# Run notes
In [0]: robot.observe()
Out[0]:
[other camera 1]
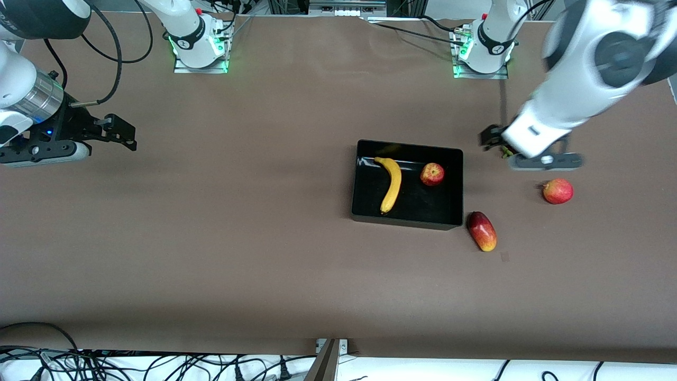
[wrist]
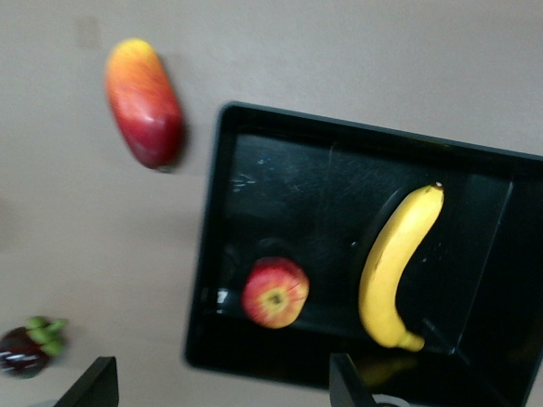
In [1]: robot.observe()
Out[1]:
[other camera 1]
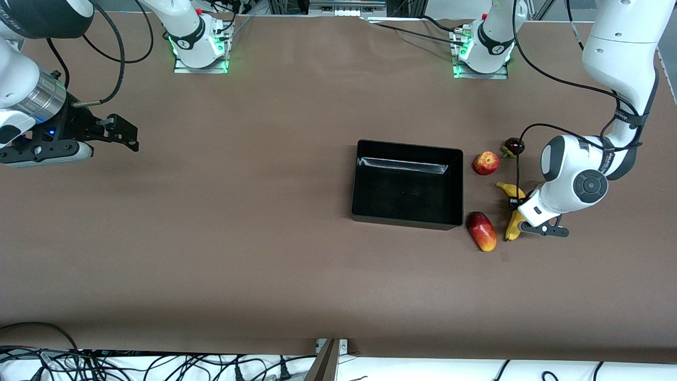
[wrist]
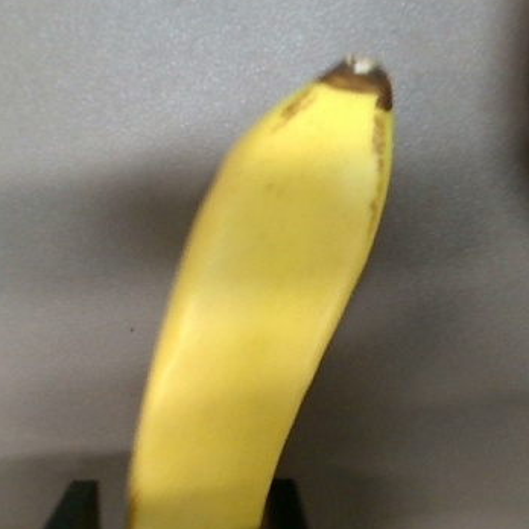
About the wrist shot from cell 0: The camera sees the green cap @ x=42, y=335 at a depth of 41.0 centimeters.
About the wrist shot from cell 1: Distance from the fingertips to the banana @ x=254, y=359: 6.5 centimeters.
